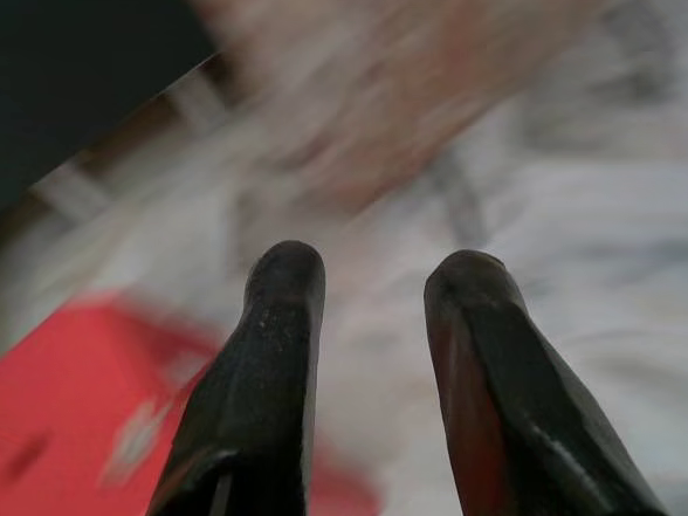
[INFO] line length the surface at column 387, row 77 to the surface at column 582, row 47: 647 mm
[INFO] further back: the surface at column 667, row 38 or the surface at column 301, row 513: The surface at column 667, row 38
[INFO] greater camera distance (the surface at column 387, row 77, the surface at column 639, row 9): The surface at column 639, row 9
[INFO] the surface at column 78, row 107 z distance from camera: 976 mm
[INFO] depth to the surface at column 493, row 323: 72 mm
[INFO] the surface at column 493, row 323 / the surface at column 667, row 38 distance: 1140 mm
[INFO] the surface at column 582, row 47 range from camera: 992 mm
